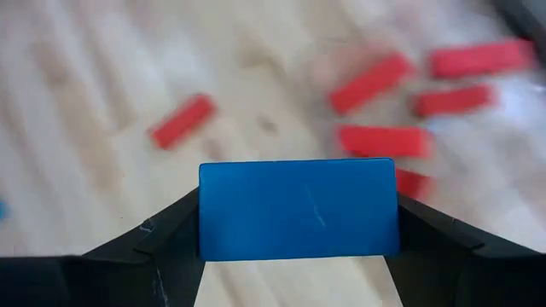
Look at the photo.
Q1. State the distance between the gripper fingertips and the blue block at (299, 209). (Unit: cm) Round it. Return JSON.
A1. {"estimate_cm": 3}

